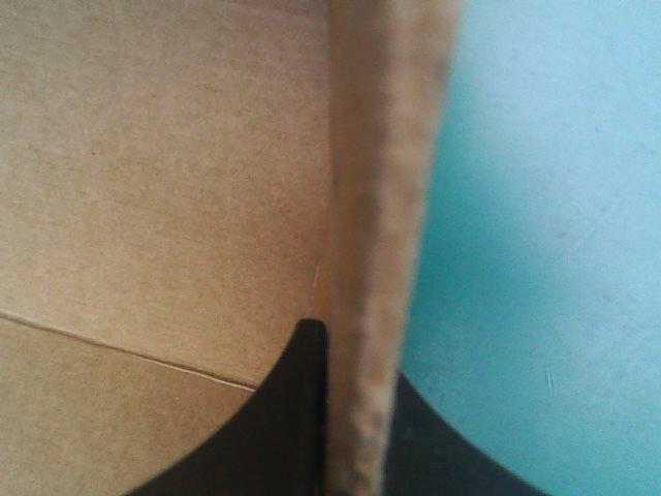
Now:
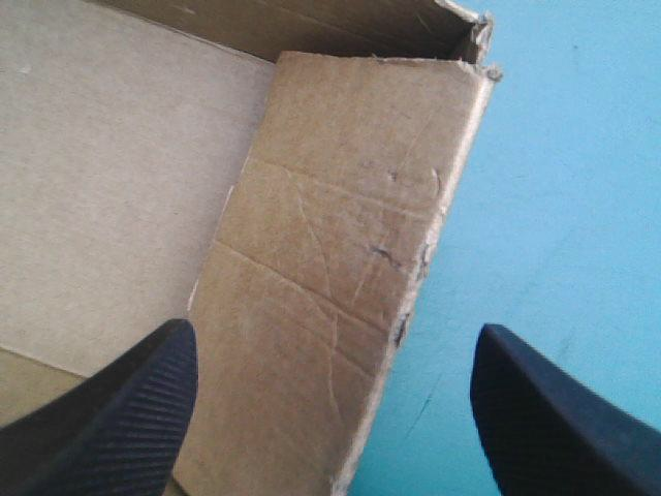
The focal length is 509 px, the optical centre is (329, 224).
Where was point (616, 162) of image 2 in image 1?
out of view
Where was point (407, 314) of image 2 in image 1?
moved
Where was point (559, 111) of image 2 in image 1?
out of view
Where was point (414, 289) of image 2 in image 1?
moved
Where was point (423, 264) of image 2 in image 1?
moved
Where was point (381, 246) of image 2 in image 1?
moved
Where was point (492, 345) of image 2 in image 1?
on the gripper
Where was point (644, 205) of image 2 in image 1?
out of view
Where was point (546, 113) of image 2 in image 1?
out of view
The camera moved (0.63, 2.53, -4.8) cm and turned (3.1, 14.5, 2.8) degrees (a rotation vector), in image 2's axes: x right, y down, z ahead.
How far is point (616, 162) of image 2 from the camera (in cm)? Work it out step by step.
Match in image 1: out of view, so can't triangulate
Depth by eye ≈ 25.3 cm
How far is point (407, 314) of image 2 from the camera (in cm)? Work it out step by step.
Match in image 1: it moved, so can't triangulate
Depth by eye ≈ 14.7 cm
